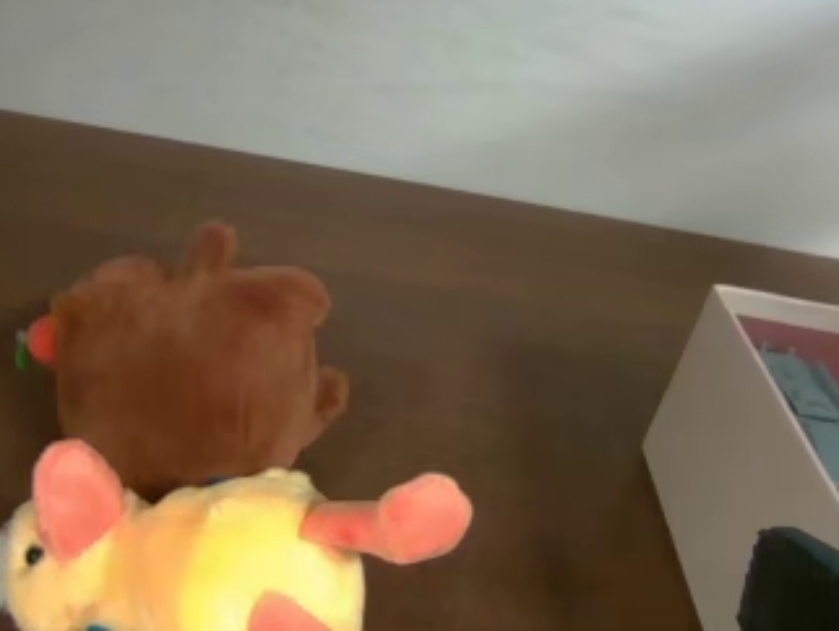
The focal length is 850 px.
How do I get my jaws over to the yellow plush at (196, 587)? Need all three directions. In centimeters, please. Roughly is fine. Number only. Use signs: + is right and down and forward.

-4, 10, 9

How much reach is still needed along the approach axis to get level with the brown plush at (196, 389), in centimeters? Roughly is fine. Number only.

17

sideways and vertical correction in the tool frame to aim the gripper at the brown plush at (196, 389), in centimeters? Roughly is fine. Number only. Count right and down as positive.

-5, 9

